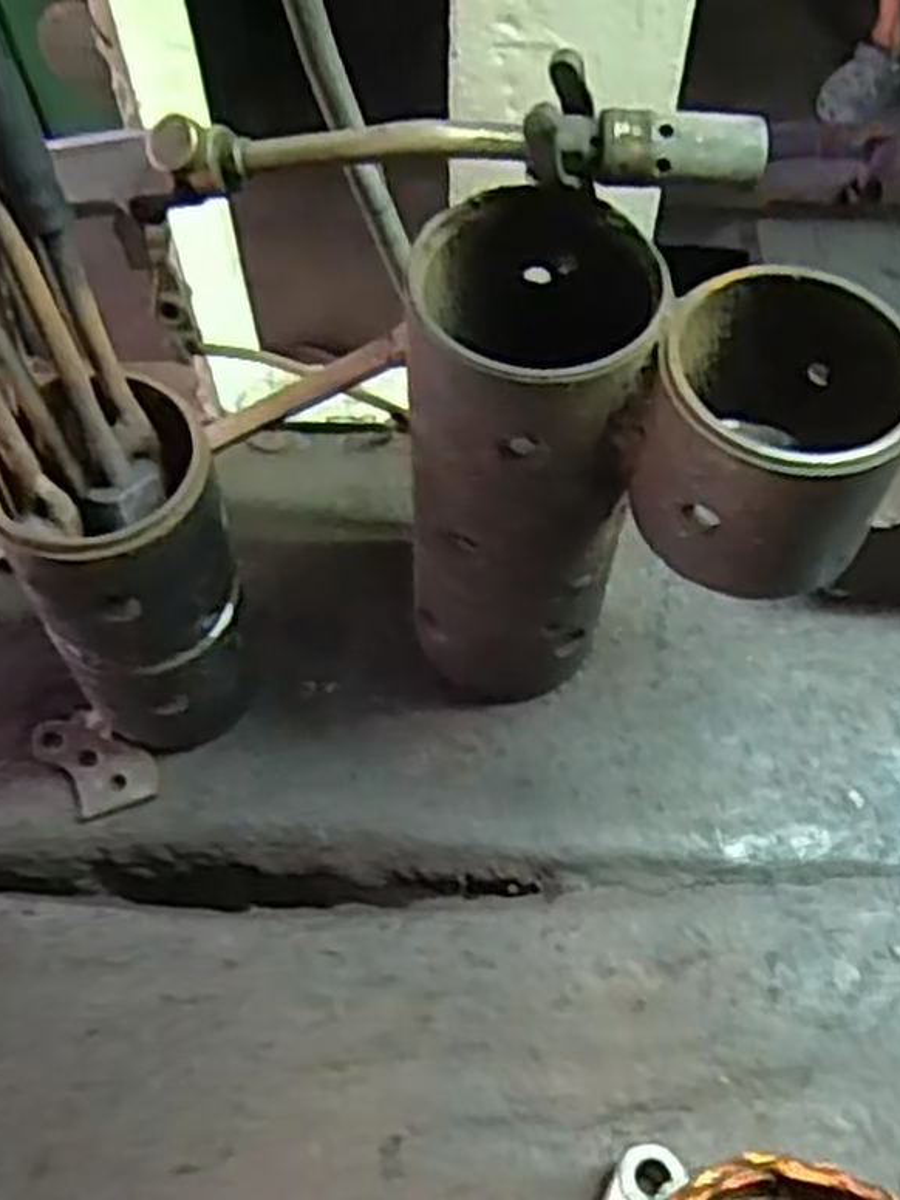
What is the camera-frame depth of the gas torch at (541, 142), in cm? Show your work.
Opposite edges: (55, 164), (769, 137)
Actual size parallel to the image plane ≈ 24.9 cm
Apparent size = sqrt((769 - 55)^2 + (164 - 137)^2) = 715 px
Focal length ≈ 1180 px
Distance from the camera = focal length * actual size / apparent size = 1180 * 24.9 / 715 = 41.1 cm
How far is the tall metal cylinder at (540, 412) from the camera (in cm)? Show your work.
Opposite edges: (530, 183), (530, 699)
Actual size parallel to the image plane ≈ 21.5 cm
Apparent size = 699 - 183 = 516 px
Distance from the camera = focal length * actual size / apparent size = 1180 * 21.5 / 516 = 49.2 cm
